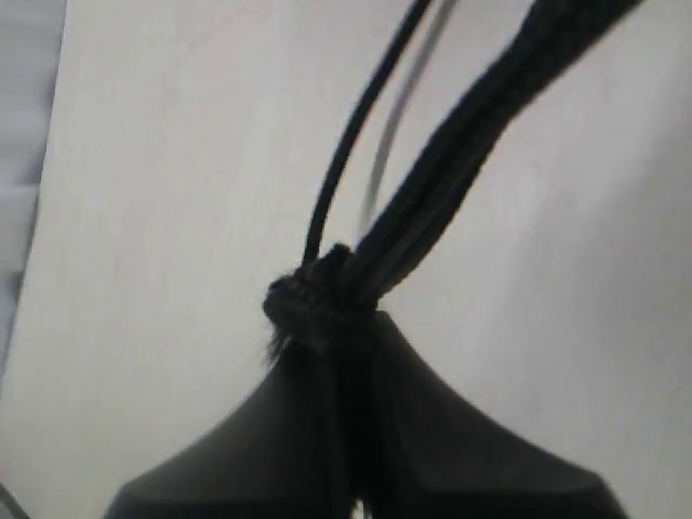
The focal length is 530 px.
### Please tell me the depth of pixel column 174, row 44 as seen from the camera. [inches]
Around 13.8 inches

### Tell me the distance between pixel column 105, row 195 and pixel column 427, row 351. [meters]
Around 0.273 meters

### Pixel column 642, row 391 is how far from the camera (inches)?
Around 8.3 inches

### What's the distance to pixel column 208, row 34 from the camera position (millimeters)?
Around 332 millimeters

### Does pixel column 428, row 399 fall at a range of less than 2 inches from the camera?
No

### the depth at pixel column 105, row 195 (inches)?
Around 15.7 inches

